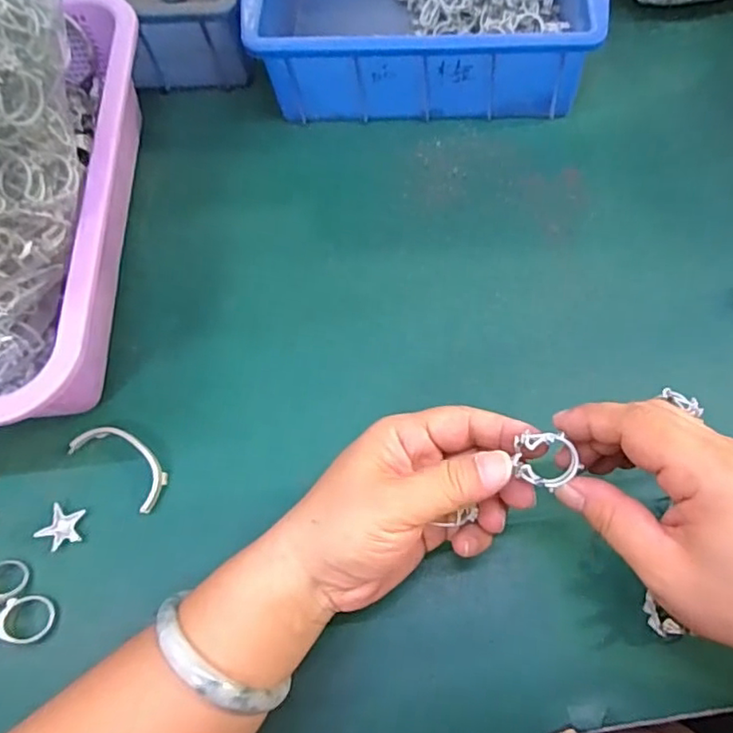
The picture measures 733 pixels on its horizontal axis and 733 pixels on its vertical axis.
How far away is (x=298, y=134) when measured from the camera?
45.4 centimetres

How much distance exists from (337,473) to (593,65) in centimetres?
38.7

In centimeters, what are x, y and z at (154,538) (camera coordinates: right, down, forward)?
(-11.5, 9.6, 34.2)

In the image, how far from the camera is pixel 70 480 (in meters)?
0.362

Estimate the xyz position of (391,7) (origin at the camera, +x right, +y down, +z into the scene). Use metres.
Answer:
(0.023, -0.299, 0.486)

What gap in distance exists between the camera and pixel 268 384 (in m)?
0.373

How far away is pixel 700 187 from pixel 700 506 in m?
0.282

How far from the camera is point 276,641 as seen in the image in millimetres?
254

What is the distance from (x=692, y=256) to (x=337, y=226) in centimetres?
24.4

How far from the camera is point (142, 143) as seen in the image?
1.515ft

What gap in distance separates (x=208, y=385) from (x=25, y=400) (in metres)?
0.102

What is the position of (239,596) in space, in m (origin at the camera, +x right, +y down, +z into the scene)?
(-0.052, 0.097, 0.255)

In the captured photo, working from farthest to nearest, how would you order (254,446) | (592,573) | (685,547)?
(254,446) → (592,573) → (685,547)

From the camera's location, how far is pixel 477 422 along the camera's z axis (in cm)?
26.8

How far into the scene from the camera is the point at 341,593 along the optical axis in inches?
10.20

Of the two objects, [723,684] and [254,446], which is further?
[254,446]

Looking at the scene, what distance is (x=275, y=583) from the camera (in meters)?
0.252

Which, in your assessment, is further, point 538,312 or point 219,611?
point 538,312

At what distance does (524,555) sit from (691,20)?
0.460 meters

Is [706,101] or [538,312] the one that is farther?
[706,101]

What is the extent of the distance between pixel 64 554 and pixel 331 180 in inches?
11.36

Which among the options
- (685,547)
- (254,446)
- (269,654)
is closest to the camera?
(685,547)

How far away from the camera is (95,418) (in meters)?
0.374
